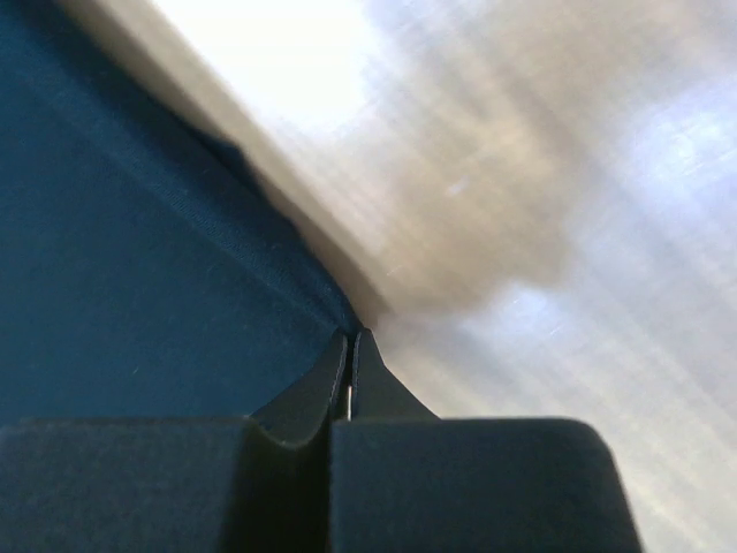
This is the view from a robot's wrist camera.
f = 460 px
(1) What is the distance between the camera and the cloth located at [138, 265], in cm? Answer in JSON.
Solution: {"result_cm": 15.8}
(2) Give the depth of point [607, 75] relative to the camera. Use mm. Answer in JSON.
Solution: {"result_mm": 102}
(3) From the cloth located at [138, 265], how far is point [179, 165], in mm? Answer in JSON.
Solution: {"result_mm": 43}
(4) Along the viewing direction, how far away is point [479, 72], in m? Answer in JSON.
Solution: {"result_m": 0.110}
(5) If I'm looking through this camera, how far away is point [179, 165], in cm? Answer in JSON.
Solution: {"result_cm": 13.6}
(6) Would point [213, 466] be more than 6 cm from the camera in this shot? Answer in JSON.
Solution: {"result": false}
